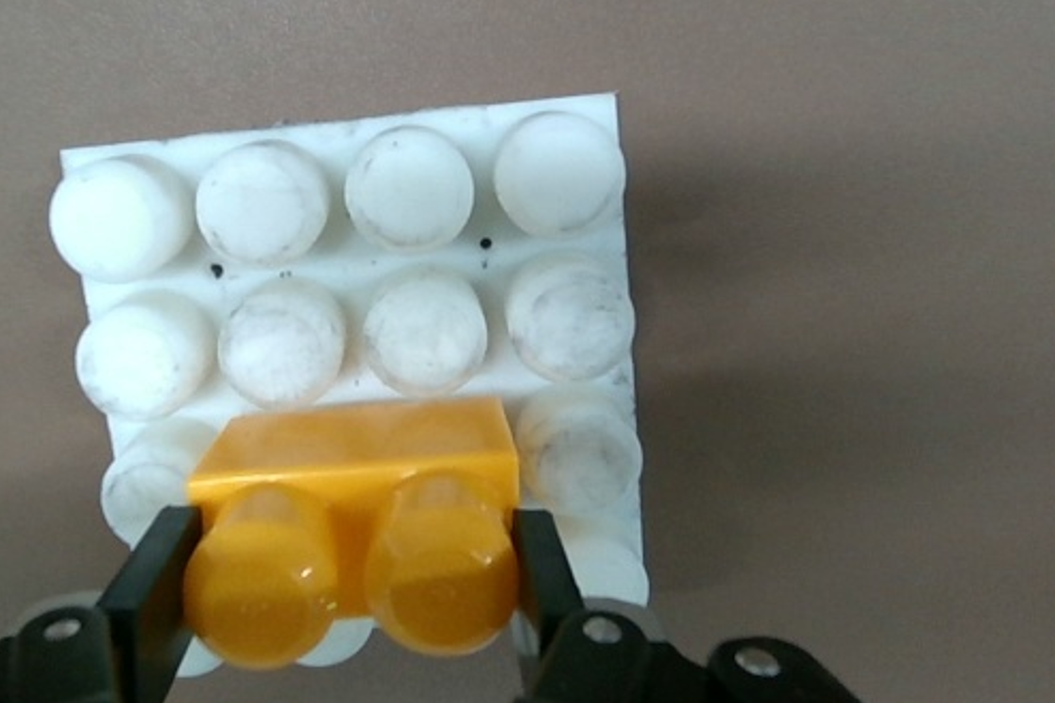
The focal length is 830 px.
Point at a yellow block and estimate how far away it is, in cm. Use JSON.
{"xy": [342, 509], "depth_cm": 15.7}
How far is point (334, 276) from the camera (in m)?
0.19
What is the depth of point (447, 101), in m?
0.19
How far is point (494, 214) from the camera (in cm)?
19.6
